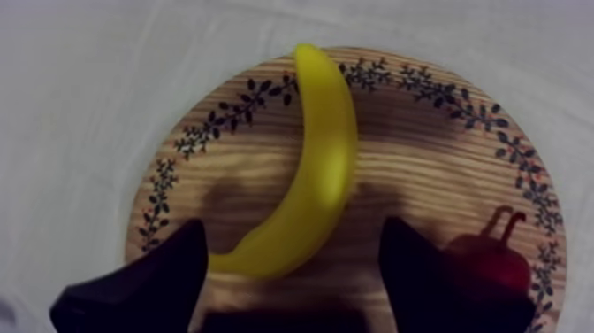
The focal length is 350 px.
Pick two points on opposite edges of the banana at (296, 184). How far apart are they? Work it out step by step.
Physical span: about 13.1 cm
Opposite edges: (257, 278), (342, 75)
Span in pixels = sqrt((342 - 257)^2 + (278 - 75)^2) = 220 px
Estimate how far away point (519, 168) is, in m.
0.186
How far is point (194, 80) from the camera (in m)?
0.236
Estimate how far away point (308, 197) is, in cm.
18.5
